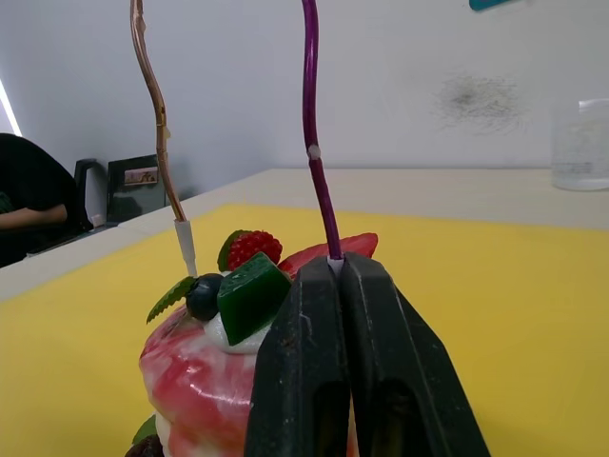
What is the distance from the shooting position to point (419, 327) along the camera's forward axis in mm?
68

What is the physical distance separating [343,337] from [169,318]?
8.8cm

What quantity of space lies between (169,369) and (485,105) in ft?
2.047

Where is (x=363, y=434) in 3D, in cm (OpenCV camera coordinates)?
(1.1, 3.6, 6.3)

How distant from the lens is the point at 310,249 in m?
0.128

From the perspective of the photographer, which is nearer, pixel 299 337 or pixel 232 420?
pixel 299 337

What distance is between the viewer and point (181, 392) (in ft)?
0.324

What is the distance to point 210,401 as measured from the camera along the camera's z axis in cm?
9.4

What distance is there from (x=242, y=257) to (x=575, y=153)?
0.473m

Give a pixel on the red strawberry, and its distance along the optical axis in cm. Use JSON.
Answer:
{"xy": [360, 245], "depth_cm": 12.0}

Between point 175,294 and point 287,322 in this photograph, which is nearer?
point 287,322

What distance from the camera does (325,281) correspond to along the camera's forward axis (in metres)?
0.079

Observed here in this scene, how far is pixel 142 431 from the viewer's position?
0.151 m

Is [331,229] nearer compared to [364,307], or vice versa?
[364,307]

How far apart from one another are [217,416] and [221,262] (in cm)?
5.3

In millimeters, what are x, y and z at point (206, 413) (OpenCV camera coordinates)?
(-24, 48, 94)

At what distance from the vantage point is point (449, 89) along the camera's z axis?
615 mm

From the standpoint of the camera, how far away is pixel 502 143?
0.582 metres

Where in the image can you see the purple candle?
(317, 161)
